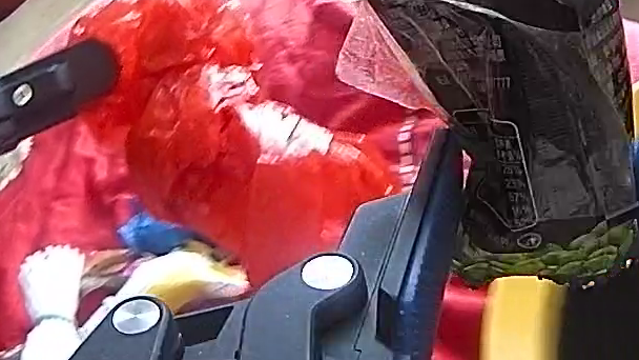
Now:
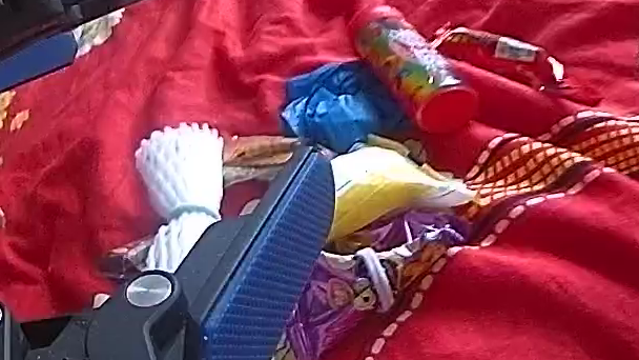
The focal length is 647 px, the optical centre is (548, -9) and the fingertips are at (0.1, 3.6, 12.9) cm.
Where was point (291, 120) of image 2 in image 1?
[127, 234]
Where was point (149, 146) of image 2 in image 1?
[25, 268]
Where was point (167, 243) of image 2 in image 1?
[32, 344]
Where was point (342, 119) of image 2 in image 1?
[162, 229]
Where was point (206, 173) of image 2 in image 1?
[64, 285]
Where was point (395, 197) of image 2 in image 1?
[184, 293]
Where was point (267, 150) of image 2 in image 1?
[111, 260]
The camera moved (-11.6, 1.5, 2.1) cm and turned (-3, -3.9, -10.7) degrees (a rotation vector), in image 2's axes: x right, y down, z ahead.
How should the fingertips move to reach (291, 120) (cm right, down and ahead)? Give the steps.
Same point in image 1: (127, 234)
Lens distortion: too large to triangulate
Estimated depth ≈ 29.8 cm
Right of the camera ≈ -12.7 cm
Down from the camera ≈ 6.4 cm
From the fingertips = (right, down, depth) - fingertips = (-12.7, 6.4, 29.8) - (0.1, 3.6, 12.9) = (-12.8, 2.8, 16.9) cm
Would closing now pinch that exact spot? no
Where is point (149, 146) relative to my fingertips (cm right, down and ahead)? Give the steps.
Same point in image 1: (25, 268)
Lens distortion: too large to triangulate
Estimated depth ≈ 25.9 cm
Right of the camera ≈ -19.0 cm
Down from the camera ≈ 7.4 cm
From the fingertips = (right, down, depth) - fingertips = (-19.0, 7.4, 25.9) - (0.1, 3.6, 12.9) = (-19.1, 3.8, 13.0) cm
Would closing now pinch that exact spot? no
